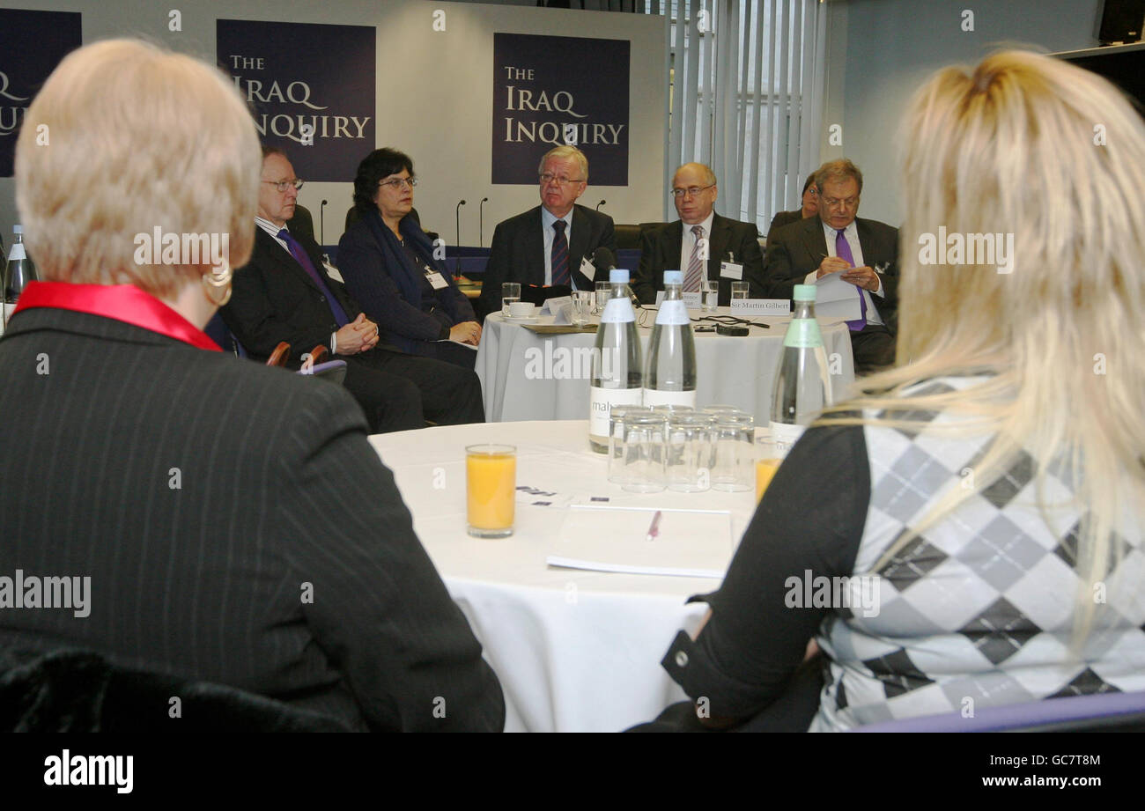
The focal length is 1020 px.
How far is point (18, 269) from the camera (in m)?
3.416
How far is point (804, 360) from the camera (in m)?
1.782
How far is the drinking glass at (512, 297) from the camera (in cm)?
450.0
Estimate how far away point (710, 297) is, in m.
4.730
